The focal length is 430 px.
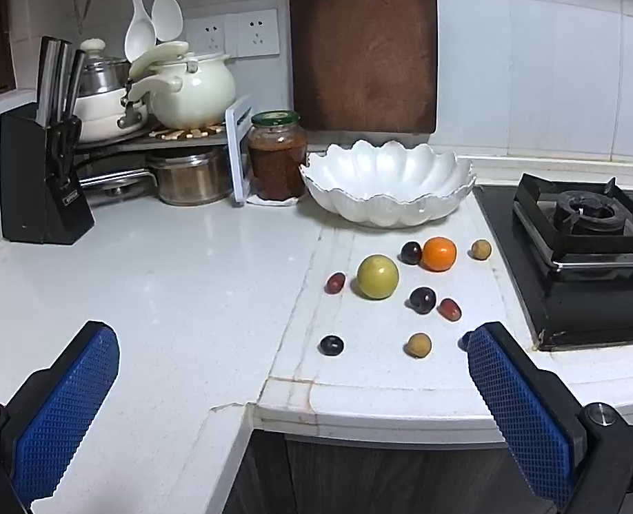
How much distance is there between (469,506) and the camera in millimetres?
428

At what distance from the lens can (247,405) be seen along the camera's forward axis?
1.146ft

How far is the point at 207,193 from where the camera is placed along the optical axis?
28.58 inches

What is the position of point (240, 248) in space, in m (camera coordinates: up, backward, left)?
(0.011, -0.592, 0.107)

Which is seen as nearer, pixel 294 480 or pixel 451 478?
pixel 451 478

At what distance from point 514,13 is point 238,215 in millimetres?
623

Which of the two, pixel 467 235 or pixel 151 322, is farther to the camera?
pixel 467 235

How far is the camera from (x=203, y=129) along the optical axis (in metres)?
0.680

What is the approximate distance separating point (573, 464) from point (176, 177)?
722mm

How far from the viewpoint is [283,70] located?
753 mm

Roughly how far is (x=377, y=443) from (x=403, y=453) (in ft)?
0.117

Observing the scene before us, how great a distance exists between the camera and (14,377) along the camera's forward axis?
0.351 metres

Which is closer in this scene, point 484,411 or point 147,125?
point 484,411

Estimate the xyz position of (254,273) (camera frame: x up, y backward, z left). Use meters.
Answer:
(-0.021, -0.535, 0.078)

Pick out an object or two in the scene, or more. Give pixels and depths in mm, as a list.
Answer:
- white scalloped bowl (389, 182): 755 mm
- leaning cutting board (364, 27): 664 mm
- jar (276, 165): 685 mm
- knife block (40, 176): 543 mm

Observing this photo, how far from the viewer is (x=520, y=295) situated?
458mm

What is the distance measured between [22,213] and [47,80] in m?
0.239

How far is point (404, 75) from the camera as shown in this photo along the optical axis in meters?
0.694
